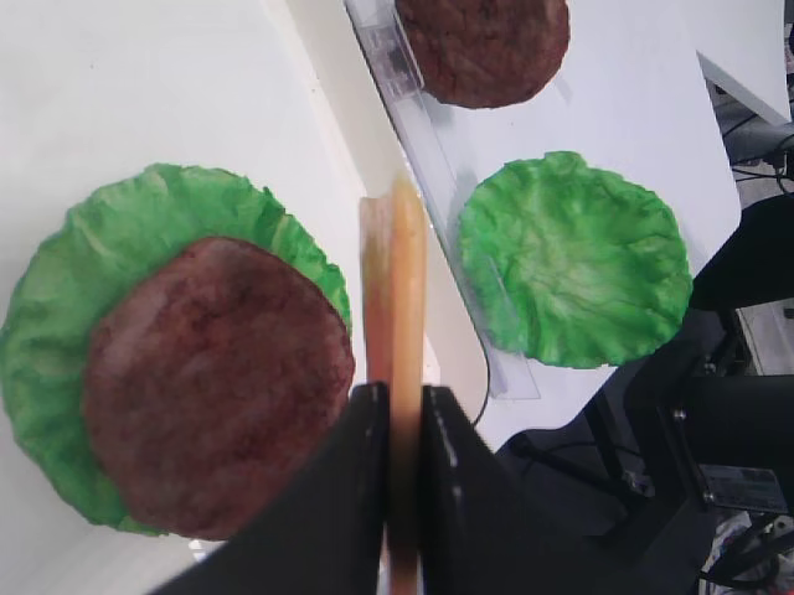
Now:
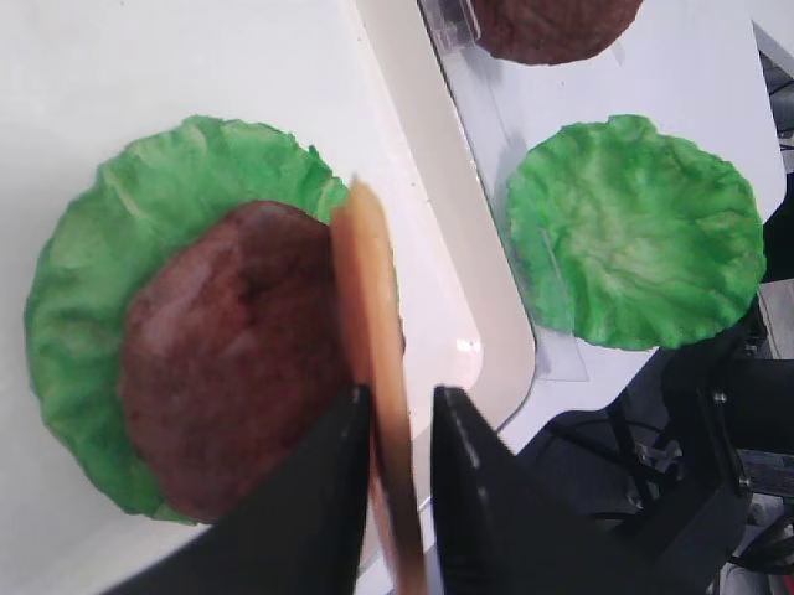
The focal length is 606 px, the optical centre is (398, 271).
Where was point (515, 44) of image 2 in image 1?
[458, 90]
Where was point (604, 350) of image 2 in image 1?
[557, 369]
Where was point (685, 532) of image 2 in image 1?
[653, 548]
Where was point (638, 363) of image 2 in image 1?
[596, 383]
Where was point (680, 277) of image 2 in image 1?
[619, 297]
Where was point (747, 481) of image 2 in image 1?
[711, 496]
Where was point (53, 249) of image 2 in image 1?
[26, 285]
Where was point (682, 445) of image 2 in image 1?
[648, 463]
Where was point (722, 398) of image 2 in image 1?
[682, 415]
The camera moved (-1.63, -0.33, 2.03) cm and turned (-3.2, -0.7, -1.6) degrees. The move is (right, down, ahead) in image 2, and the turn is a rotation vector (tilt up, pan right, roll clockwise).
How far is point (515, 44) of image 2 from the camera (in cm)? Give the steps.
In image 1: (458, 90)
Lens distortion: small
Corrected for the turn = (458, 90) rotated by (3.2, 0.7, 1.6) degrees = (472, 54)
Shift in x = 472 - 515 = -43 px
Pixels from centre = 472 - 398 = 74 px
Depth = (focal length * move right - pixels from centre * move ahead) / shift = (606 * (-1.63) - 74 * 2.03) / (-43) = (-987.78 - 150.22) / (-43) = -1138 / (-43) = 26.5 cm
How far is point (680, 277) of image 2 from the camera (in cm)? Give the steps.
In image 1: (619, 297)
Lens distortion: small
Corrected for the turn = (619, 297) rotated by (3.2, 0.7, 1.6) degrees = (627, 269)
Shift in x = 627 - 680 = -53 px
Pixels from centre = 627 - 398 = 229 px
Depth = (focal length * move right - pixels from centre * move ahead) / shift = (606 * (-1.63) - 229 * 2.03) / (-53) = (-987.78 - 464.87) / (-53) = -1452.65 / (-53) = 27.4 cm
